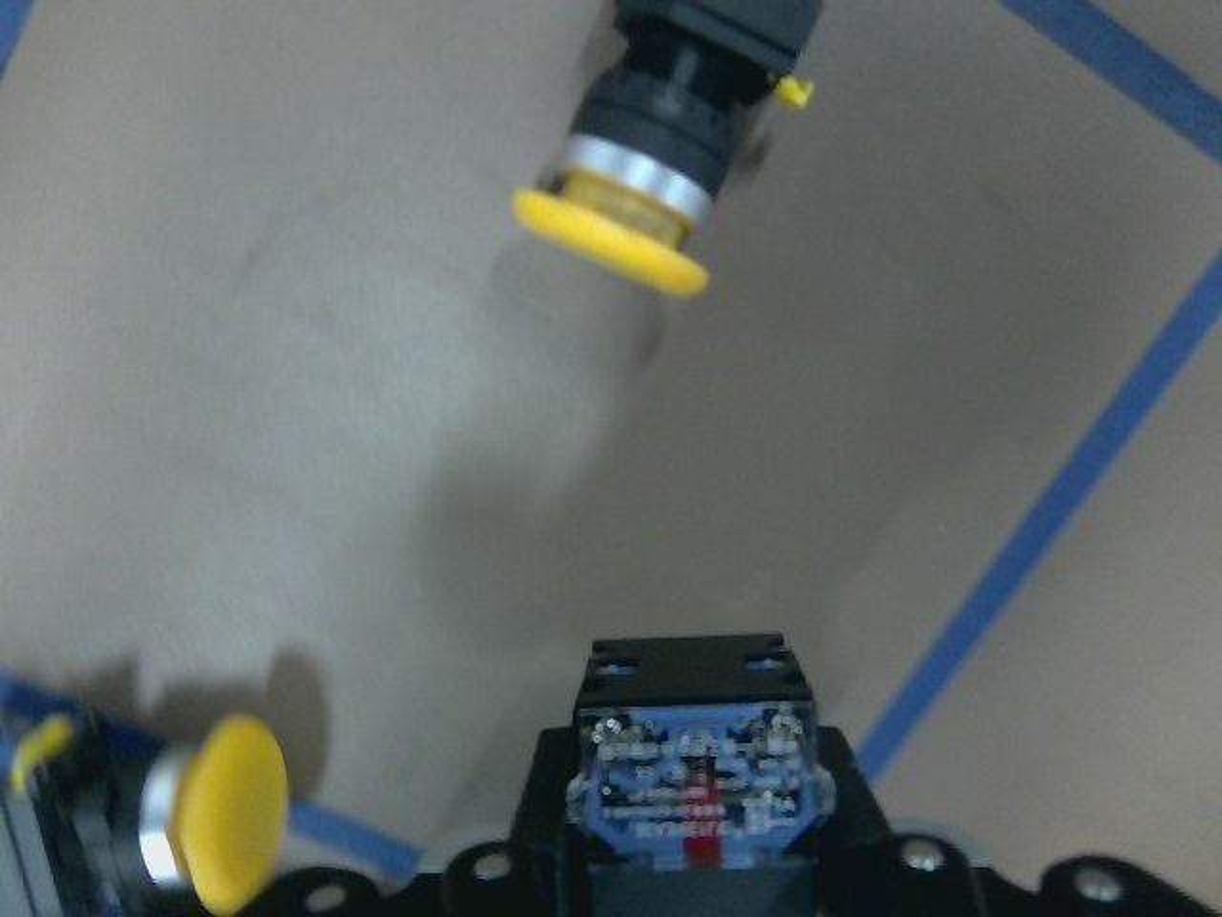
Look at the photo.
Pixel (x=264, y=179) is 0.0 cm above the tabletop.
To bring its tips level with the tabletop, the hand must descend 4.9 cm.
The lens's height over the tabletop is 18.6 cm.
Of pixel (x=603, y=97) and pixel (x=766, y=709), pixel (x=766, y=709) is higher.
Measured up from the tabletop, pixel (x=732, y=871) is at 8.6 cm.
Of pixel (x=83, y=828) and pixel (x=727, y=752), pixel (x=83, y=828) is lower.
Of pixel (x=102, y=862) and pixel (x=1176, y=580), pixel (x=102, y=862) is higher.
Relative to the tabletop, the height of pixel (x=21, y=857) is 2.8 cm.
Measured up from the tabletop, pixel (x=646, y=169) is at 3.2 cm.
